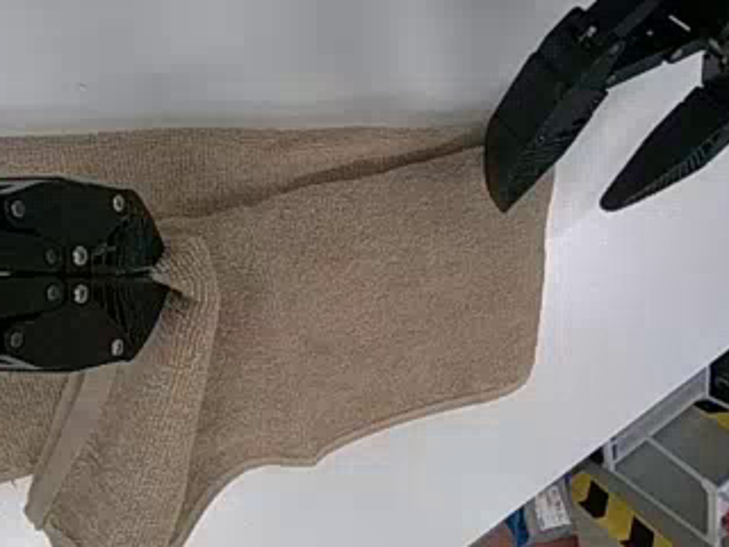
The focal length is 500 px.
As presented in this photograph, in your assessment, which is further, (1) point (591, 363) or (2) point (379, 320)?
(1) point (591, 363)

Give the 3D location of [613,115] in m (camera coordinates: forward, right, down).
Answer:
(0.344, 0.169, -0.108)

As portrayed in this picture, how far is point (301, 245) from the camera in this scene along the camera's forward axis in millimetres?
252

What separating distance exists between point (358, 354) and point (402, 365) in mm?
34

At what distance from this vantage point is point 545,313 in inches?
15.17

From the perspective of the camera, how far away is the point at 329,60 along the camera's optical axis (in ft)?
0.802

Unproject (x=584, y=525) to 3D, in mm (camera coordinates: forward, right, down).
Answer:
(2099, 907, 1044)

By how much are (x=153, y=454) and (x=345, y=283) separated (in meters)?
0.128

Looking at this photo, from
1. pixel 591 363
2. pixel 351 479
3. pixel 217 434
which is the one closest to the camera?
pixel 217 434

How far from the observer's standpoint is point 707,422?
209.2 centimetres

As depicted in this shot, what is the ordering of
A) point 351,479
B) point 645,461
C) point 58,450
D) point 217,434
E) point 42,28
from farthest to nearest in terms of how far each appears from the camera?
point 645,461 → point 351,479 → point 217,434 → point 58,450 → point 42,28

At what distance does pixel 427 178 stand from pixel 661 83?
205 mm

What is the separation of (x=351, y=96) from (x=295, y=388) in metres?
0.165

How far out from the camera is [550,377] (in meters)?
0.416

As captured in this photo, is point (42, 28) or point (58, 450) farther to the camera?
point (58, 450)

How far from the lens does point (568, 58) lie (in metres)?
0.194

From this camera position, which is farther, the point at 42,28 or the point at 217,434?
the point at 217,434

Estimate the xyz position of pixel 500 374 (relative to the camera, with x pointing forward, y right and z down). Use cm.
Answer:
(34.6, 9.2, 7.0)

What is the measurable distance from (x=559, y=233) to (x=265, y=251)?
22.3 cm

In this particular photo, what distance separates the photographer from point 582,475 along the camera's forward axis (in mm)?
2065

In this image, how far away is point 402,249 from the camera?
0.928 feet

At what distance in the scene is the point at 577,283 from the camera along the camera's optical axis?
390mm

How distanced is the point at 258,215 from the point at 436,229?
105 millimetres
